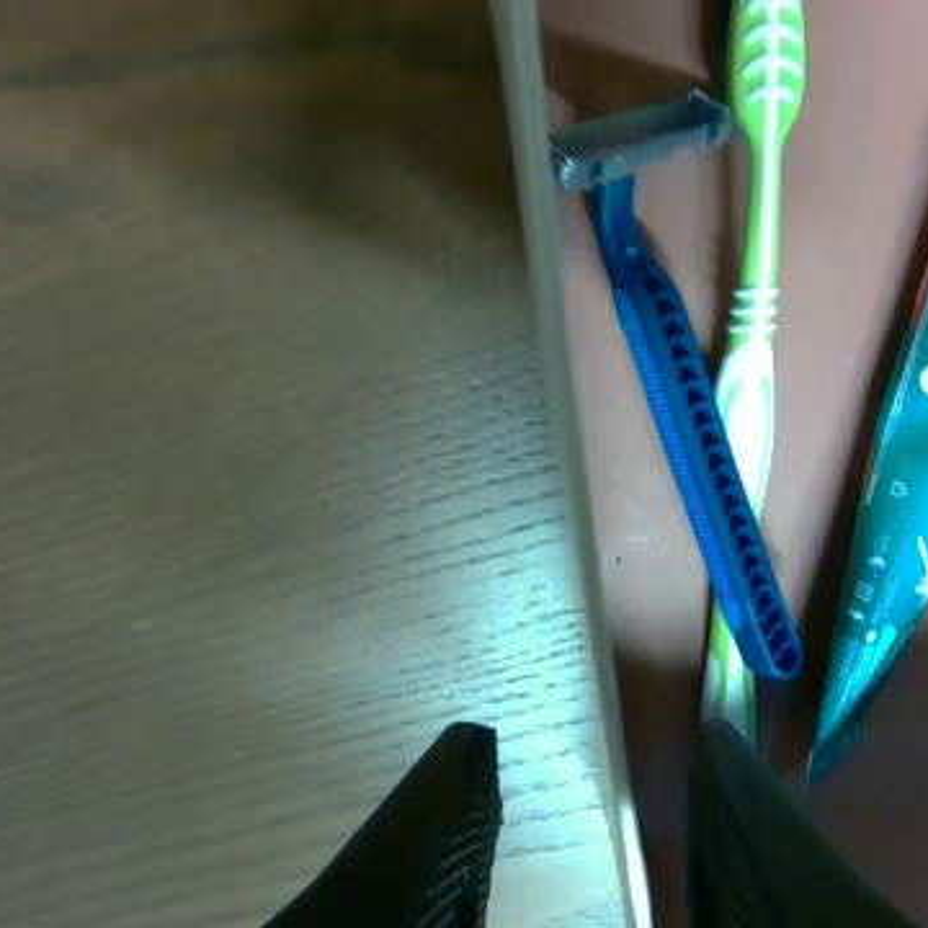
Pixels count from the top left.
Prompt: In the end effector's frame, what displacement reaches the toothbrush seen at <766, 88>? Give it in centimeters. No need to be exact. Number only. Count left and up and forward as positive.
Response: -3, 7, 8

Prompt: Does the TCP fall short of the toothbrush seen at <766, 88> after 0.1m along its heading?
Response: no

